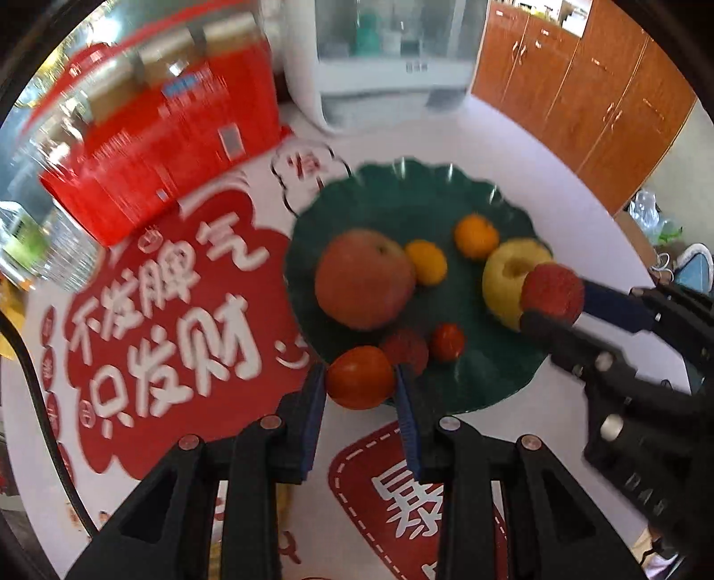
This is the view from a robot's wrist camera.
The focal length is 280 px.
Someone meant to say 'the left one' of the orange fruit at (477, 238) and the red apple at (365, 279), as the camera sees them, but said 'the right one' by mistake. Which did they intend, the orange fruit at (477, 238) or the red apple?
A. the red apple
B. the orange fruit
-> A
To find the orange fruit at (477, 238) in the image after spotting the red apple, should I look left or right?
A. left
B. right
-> B
